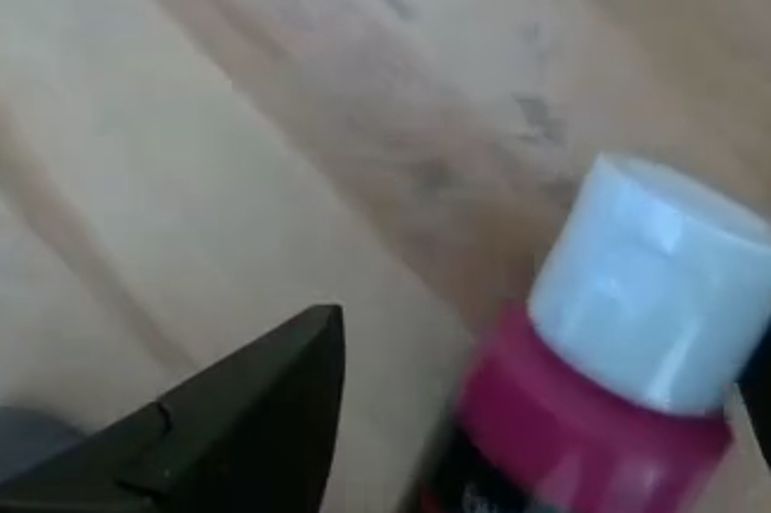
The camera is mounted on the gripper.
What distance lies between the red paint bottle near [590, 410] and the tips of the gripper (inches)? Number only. 0.9
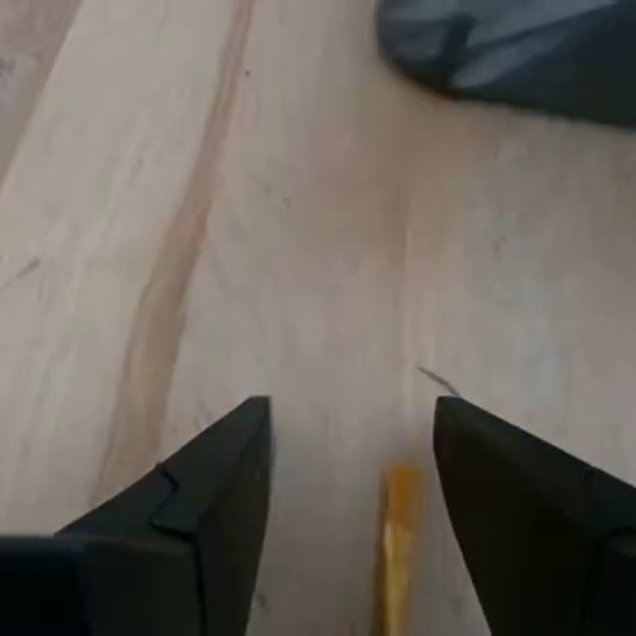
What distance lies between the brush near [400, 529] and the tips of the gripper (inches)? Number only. 0.9
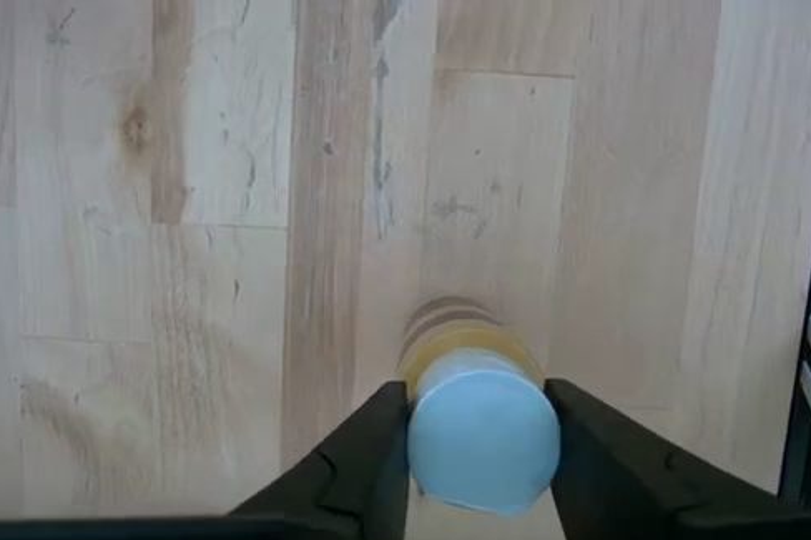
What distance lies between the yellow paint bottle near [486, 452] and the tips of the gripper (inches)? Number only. 0.6
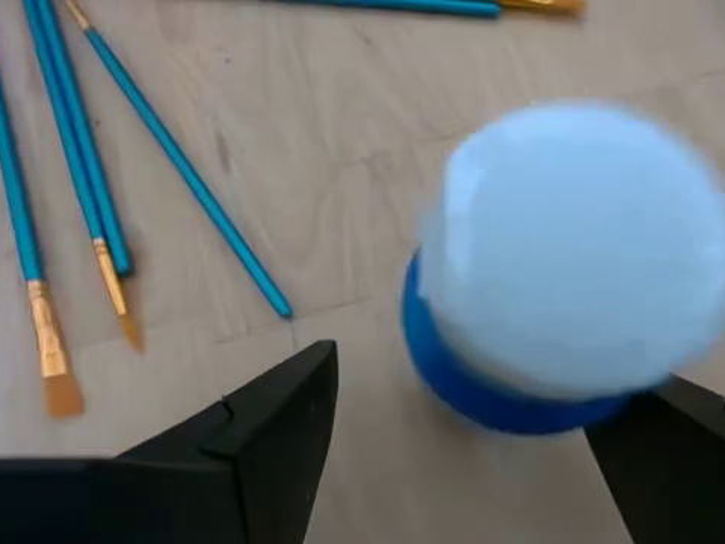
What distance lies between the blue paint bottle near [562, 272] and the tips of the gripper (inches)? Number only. 2.0
